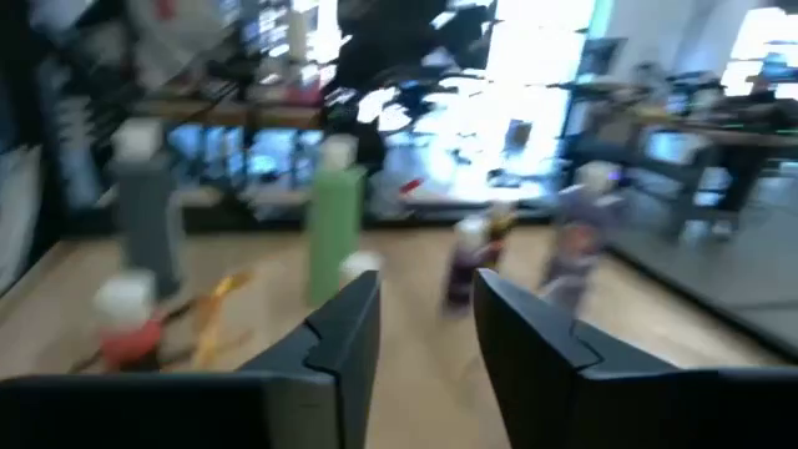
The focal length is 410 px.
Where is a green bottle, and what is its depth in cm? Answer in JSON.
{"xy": [337, 197], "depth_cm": 37.2}
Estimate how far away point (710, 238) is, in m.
3.041
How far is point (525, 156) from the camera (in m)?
4.170
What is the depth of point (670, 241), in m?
2.926
